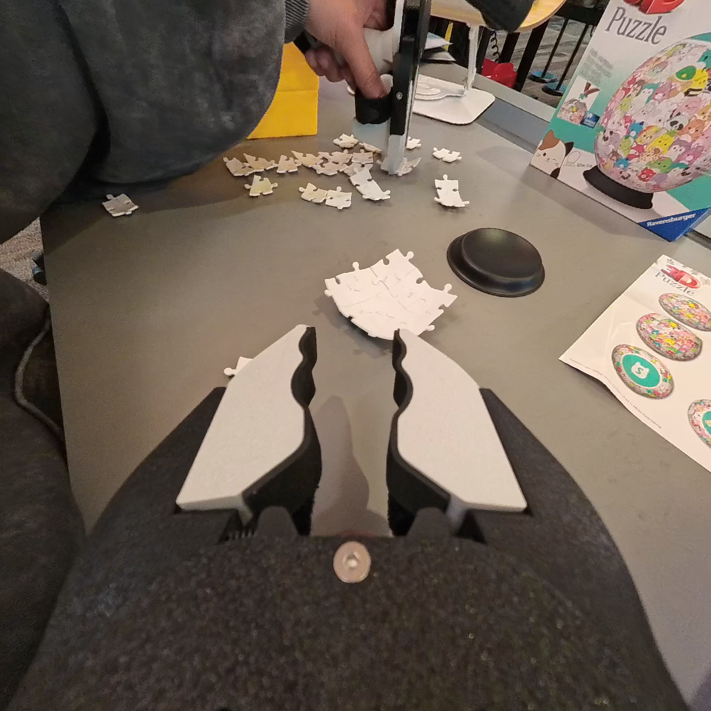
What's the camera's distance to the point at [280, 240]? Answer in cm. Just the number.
28.8
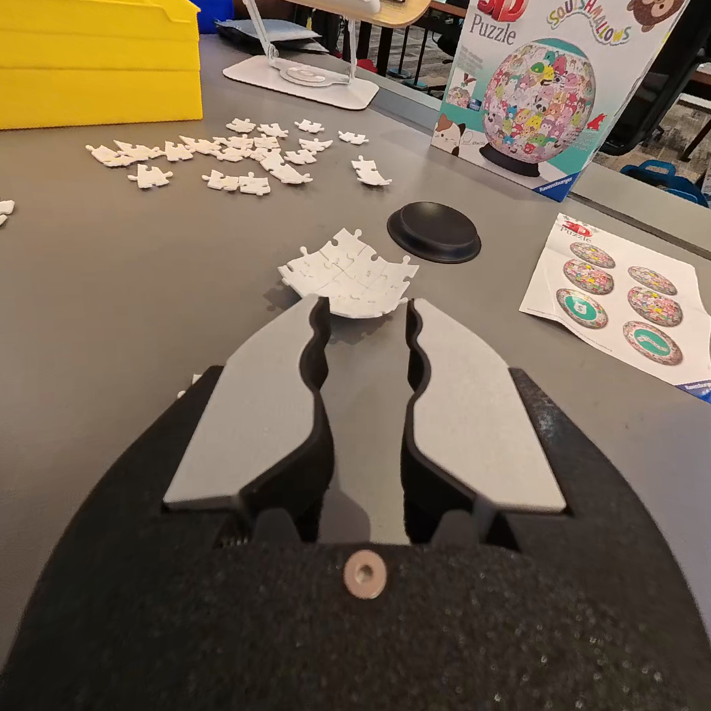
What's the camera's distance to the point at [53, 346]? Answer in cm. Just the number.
20.1
